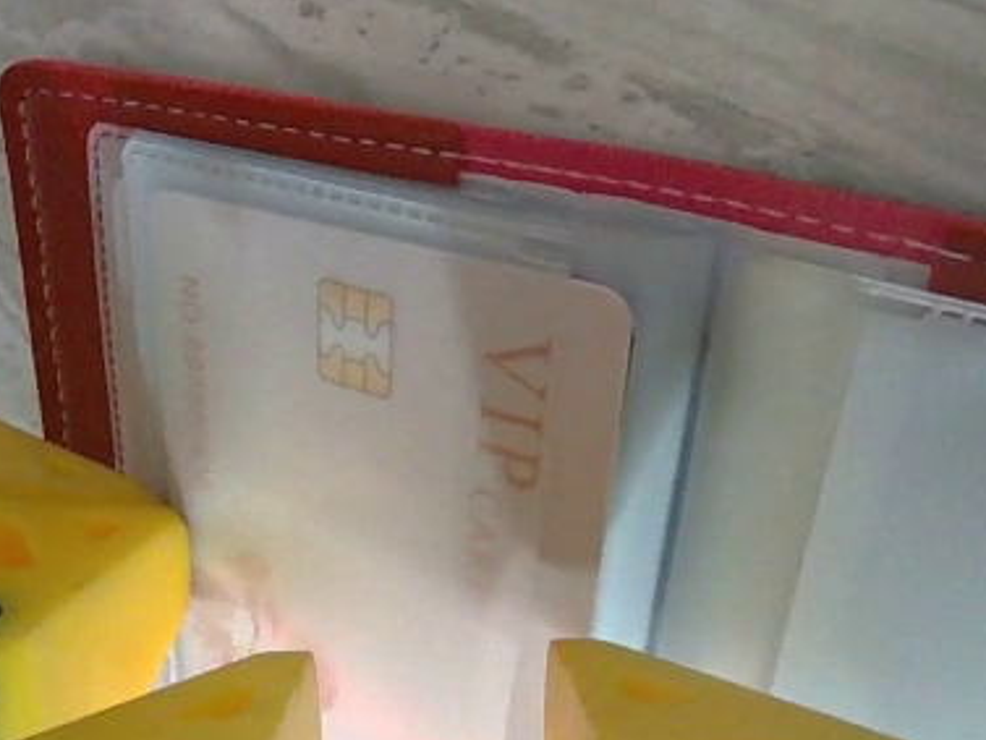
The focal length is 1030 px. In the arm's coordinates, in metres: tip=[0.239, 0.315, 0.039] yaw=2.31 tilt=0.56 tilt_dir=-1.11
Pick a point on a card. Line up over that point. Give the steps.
Card: pixel (393, 411)
Spot straight below the gripper: (497, 622)
Offset right in the picture: about -0.012 m
Offset up in the picture: about 0.021 m
Picture right, in the arm's axes = (cos(yaw), sin(yaw)) = (cos(2.31), sin(2.31)) = (-0.674, 0.739)
Picture up, in the arm's axes = (-sin(yaw), cos(yaw)) = (-0.739, -0.674)
Move = offset right * picture right + offset up * picture up = -0.012 * (-0.674, 0.739) + 0.021 * (-0.739, -0.674) = (-0.007, -0.023) m
Goal = tip + move = (0.239, 0.315) + (-0.007, -0.023) = (0.232, 0.292) m
Length of the move = sqrt((-0.007)^2 + (-0.023)^2) = 0.024 m
Lined up already (within 0.02 m)? 0.024 >= 0.02, so no
